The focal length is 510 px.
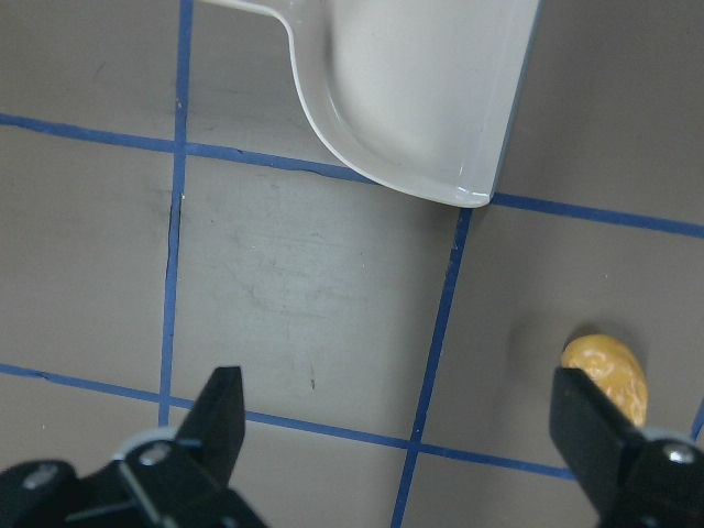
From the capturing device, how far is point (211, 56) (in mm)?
410

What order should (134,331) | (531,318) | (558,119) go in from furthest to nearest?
(134,331) → (531,318) → (558,119)

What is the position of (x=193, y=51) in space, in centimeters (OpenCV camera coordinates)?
(-13.3, -17.1, 41.2)

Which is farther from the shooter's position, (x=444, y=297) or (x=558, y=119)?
(x=444, y=297)

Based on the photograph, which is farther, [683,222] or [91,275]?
[91,275]

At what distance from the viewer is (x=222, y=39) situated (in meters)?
0.407

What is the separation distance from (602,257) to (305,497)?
14.12 inches

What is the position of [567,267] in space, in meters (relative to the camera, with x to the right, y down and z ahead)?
(0.177, 0.005, 0.428)

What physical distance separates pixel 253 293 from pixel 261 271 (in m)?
0.023

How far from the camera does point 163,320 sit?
18.52 inches

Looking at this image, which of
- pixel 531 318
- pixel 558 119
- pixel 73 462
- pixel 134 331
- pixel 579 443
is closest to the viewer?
pixel 579 443

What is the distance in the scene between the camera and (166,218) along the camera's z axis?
0.447 meters

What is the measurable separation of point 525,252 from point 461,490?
0.241m

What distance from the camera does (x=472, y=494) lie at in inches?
19.37

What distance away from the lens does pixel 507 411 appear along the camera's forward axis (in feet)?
1.508

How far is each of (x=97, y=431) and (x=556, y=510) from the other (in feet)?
1.506

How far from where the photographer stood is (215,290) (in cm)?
46.1

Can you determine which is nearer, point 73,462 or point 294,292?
point 294,292

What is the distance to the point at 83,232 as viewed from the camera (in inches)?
17.90

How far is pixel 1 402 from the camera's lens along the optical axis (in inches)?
19.90

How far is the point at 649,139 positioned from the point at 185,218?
0.388 m

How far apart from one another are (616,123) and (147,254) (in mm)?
408

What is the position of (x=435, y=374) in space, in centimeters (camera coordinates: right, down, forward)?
(7.1, 10.2, 46.1)
